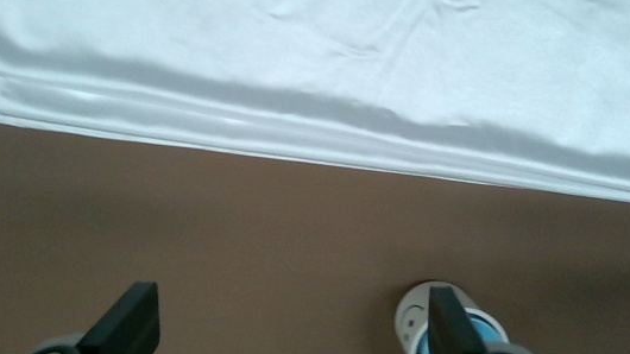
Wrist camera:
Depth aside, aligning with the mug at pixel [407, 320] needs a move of nine centimetres right and fifteen centimetres down.
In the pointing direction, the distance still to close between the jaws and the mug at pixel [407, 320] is twenty-nine centimetres.
